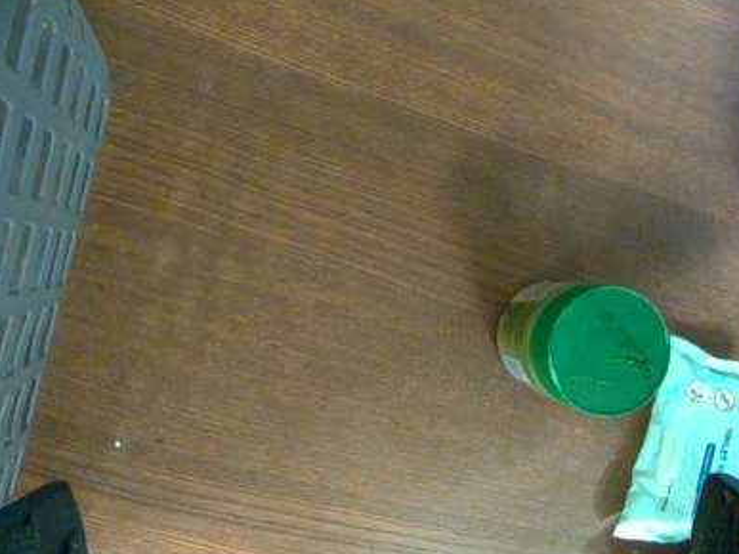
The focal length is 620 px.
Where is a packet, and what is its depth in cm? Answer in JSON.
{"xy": [720, 404], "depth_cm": 38.0}
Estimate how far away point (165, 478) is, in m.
0.360
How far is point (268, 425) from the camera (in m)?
0.368
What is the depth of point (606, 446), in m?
0.400
